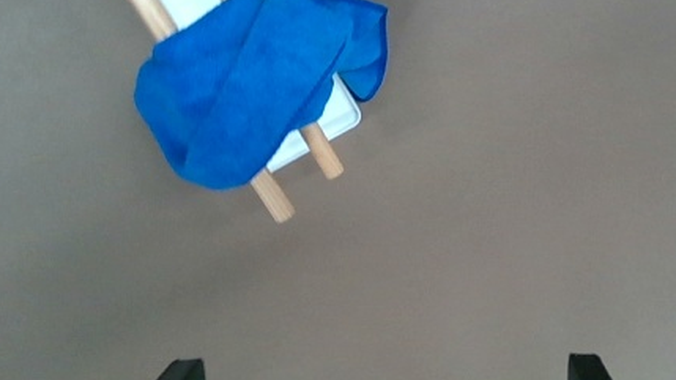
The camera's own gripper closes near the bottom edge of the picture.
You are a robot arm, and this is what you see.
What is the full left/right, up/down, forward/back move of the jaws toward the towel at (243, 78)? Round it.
10 centimetres left / 8 centimetres up / 22 centimetres forward
